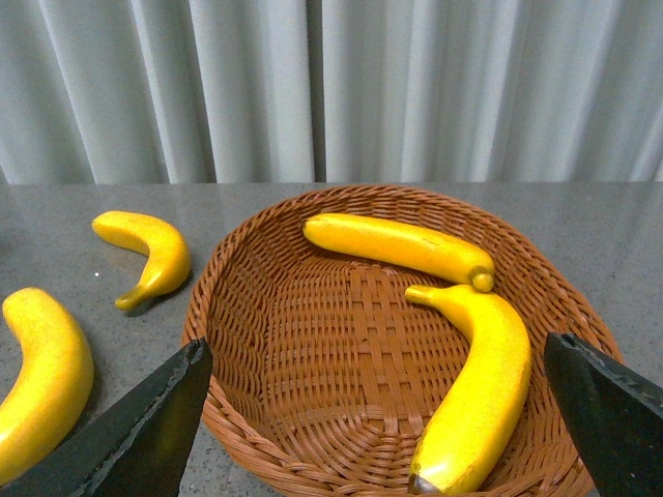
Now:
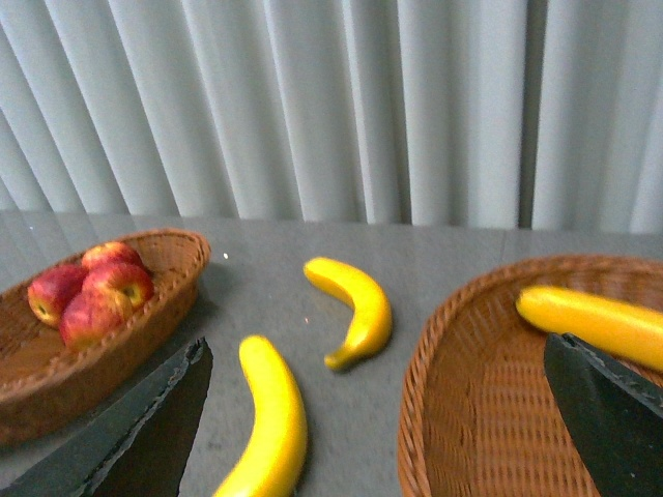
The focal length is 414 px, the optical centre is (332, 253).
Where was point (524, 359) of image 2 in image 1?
[313, 276]
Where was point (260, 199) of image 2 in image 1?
[37, 161]
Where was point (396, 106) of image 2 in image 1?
[190, 59]
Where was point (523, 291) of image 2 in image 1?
[309, 218]
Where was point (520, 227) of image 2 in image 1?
[316, 181]
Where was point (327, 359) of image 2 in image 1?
[118, 302]
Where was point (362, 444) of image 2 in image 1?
hidden
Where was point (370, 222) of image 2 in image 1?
[172, 182]
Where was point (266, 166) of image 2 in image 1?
[41, 121]
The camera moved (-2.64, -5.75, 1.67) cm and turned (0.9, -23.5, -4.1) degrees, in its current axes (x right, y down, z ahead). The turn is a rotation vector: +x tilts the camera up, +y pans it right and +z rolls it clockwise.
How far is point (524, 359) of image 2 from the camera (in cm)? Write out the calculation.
Same point in image 1: (313, 276)
Lens distortion: small
With the camera's turn undone = (313, 276) rotated by (-0.9, 23.5, 4.1) degrees = (488, 289)
Shift in y = 289 − 359 = -70 px
Pixels from centre = 289 − 253 = 36 px
Depth = (focal length × move down − pixels from centre × move ahead) / shift = (414 × (-5.75) − 36 × 1.67) / (-70) = (-2380.5 − 60.12) / (-70) = -2440.62 / (-70) = 34.9 cm
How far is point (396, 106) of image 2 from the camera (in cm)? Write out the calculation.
Same point in image 1: (190, 59)
Lens distortion: small
With the camera's turn undone = (190, 59) rotated by (-0.9, 23.5, 4.1) degrees = (378, 72)
Shift in y = 72 − 106 = -34 px
Pixels from centre = 72 − 253 = -181 px
Depth = (focal length × move down − pixels from centre × move ahead) / shift = (414 × (-5.75) − (-181) × 1.67) / (-34) = (-2380.5 − (-302.27)) / (-34) = -2078.23 / (-34) = 61.1 cm
